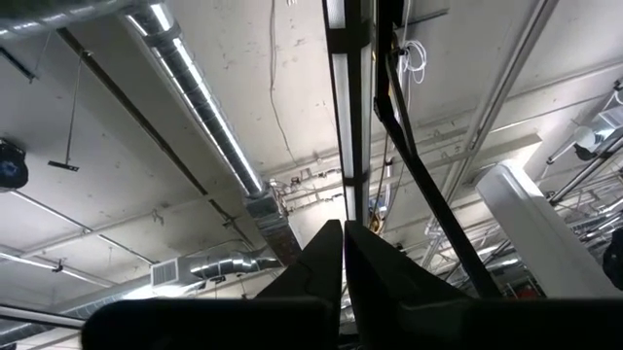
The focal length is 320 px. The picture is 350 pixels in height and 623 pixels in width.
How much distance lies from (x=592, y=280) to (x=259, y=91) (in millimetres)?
3421

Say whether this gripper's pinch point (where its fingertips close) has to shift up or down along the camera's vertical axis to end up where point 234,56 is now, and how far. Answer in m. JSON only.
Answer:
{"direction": "up", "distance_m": 0.783}

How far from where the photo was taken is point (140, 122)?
2.22m

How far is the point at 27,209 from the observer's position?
2623 millimetres

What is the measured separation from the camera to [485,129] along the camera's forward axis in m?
3.03

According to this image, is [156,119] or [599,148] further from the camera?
[599,148]

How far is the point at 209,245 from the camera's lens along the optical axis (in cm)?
381.5

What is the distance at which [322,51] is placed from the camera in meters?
2.12

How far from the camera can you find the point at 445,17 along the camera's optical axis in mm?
2226

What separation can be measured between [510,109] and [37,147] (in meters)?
4.15

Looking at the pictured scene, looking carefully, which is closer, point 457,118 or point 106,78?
point 106,78

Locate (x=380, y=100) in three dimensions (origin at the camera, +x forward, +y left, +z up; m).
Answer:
(0.964, -0.201, 0.236)

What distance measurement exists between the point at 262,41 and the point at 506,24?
1878 millimetres

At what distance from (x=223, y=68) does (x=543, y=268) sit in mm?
3598

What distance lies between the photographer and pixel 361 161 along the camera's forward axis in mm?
2171

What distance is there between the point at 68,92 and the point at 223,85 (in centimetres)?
93.1

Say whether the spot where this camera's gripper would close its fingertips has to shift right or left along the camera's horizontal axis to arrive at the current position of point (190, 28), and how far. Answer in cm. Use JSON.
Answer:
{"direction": "left", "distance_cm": 71.6}

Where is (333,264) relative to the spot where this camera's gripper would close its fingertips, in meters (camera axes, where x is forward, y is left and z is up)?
(-0.035, 0.006, -0.001)

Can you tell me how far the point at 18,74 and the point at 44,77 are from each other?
110mm

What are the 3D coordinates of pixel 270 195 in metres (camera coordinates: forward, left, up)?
(2.878, 0.401, -0.164)

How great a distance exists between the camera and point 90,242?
3182mm

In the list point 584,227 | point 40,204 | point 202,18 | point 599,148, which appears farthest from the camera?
point 584,227

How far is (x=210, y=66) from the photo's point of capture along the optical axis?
2.00m

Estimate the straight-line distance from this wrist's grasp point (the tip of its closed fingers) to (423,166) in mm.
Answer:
796

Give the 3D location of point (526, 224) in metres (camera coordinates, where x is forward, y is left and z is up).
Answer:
(3.395, -2.298, -0.502)

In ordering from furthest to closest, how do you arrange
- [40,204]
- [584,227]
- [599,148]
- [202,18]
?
[584,227] → [599,148] → [40,204] → [202,18]

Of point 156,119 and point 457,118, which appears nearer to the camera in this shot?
point 156,119
